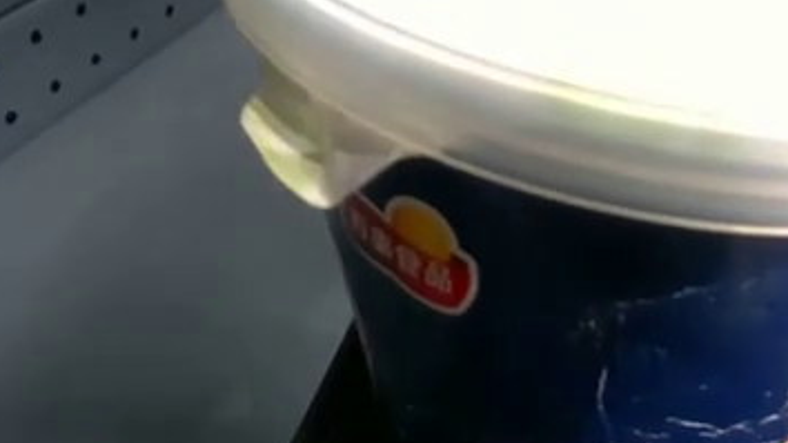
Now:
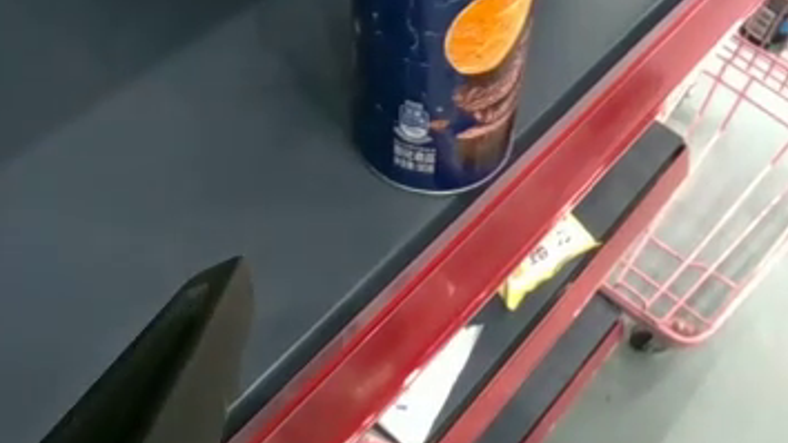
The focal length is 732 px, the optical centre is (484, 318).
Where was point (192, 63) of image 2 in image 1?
out of view
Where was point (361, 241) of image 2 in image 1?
out of view
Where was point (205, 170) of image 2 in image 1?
out of view
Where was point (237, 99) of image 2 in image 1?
out of view
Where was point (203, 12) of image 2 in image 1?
out of view
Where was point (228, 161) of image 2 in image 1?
out of view
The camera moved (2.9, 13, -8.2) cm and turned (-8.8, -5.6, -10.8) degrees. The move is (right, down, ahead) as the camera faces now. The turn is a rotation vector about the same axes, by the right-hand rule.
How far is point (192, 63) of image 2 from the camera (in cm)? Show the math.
In image 1: out of view, so can't triangulate
Estimated depth ≈ 31.6 cm
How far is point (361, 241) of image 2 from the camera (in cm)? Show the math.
In image 1: out of view, so can't triangulate
Estimated depth ≈ 28.2 cm
